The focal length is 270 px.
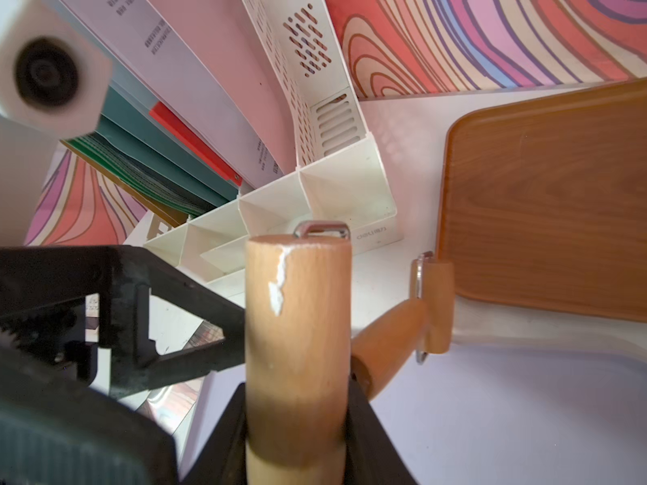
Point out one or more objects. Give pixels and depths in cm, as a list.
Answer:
- wooden roller (295, 328): 7.4 cm

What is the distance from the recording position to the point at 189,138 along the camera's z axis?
0.268m

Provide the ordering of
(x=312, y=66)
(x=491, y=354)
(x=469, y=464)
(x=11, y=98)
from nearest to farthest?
(x=11, y=98)
(x=469, y=464)
(x=491, y=354)
(x=312, y=66)

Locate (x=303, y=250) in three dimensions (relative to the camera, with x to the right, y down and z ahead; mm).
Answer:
(-6, 2, 73)

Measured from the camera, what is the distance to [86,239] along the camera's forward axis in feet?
1.818

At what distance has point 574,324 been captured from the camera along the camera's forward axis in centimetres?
22.0

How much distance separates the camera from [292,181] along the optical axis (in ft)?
0.991

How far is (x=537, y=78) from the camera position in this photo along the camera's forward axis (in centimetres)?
35.2

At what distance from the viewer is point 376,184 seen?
12.50 inches

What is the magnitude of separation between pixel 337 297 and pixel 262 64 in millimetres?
342

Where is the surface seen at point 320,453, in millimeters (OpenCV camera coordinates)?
(-1, 56, 78)

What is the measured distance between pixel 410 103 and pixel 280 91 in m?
0.194

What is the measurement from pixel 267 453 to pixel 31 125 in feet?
0.402

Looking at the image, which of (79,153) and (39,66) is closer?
(39,66)

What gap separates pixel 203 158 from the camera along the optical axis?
0.284 m

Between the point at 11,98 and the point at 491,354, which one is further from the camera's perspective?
the point at 491,354

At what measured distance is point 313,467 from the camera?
76mm

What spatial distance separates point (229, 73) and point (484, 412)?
0.339m
